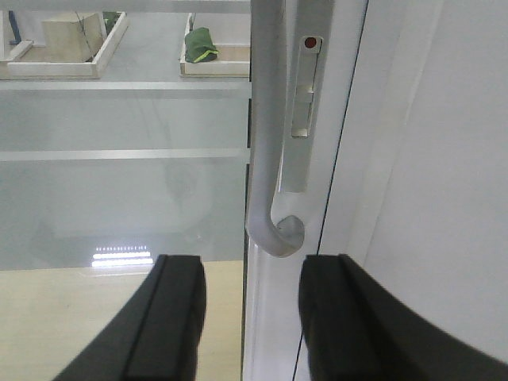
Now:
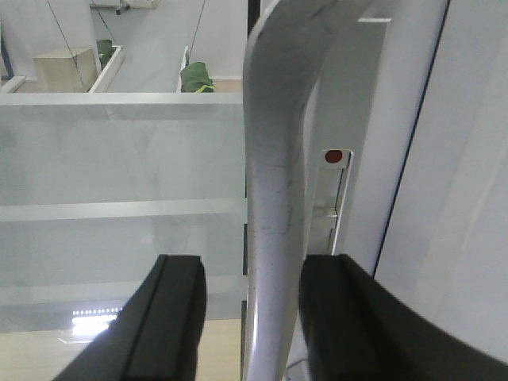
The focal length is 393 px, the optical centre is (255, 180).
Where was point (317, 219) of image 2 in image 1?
[300, 94]
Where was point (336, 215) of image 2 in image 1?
[312, 92]
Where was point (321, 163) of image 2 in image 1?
[302, 49]
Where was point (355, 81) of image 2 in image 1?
out of view
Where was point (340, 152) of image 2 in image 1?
[314, 39]
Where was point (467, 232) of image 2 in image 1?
[408, 111]
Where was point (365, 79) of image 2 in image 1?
out of view
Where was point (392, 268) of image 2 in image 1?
[356, 147]
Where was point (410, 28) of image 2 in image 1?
out of view
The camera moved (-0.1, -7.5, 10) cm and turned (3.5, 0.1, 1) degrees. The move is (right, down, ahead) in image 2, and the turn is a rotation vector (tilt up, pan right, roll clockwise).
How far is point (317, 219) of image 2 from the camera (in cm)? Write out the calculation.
In image 1: (300, 94)
Lens distortion: small
Without the rotation = (300, 94) rotated by (-3.5, -0.1, -1) degrees = (298, 118)
Parallax in y = 118 − 219 = -101 px
Pixels from centre = 118 − 180 = -62 px
Depth = (focal length × move down − pixels from centre × move ahead) ÷ parallax = (393 × (-7.5) − (-62) × 10) ÷ (-101) = (-2947.5 − (-620)) ÷ (-101) = -2327.5 ÷ (-101) = 23.0 cm
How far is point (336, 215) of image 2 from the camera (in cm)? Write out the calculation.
In image 1: (312, 92)
Lens distortion: small
Without the rotation = (312, 92) rotated by (-3.5, -0.1, -1) degrees = (309, 116)
Parallax in y = 116 − 215 = -99 px
Pixels from centre = 116 − 180 = -64 px
Depth = (focal length × move down − pixels from centre × move ahead) ÷ parallax = (393 × (-7.5) − (-64) × 10) ÷ (-99) = (-2947.5 − (-640)) ÷ (-99) = -2307.5 ÷ (-99) = 23.3 cm
